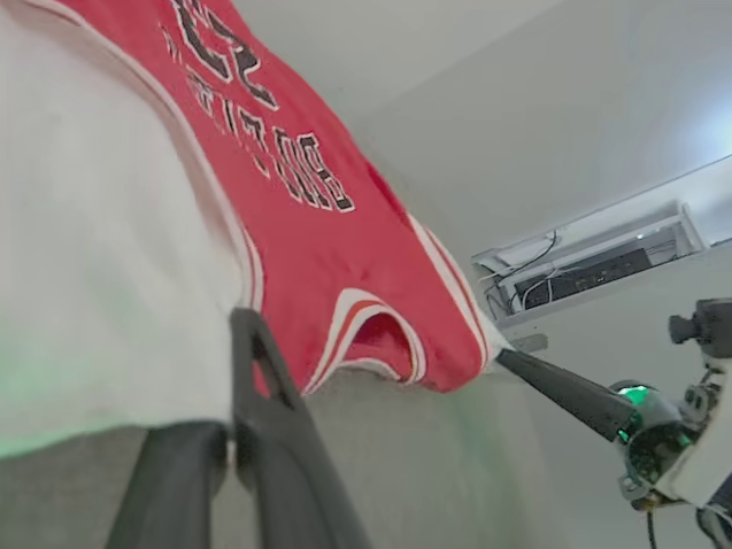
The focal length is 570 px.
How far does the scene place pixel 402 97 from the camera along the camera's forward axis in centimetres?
71.0

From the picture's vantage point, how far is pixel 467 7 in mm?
605

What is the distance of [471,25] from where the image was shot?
632mm

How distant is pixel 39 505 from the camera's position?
129mm

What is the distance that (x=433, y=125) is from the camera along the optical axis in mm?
793

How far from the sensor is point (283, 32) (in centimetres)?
54.1
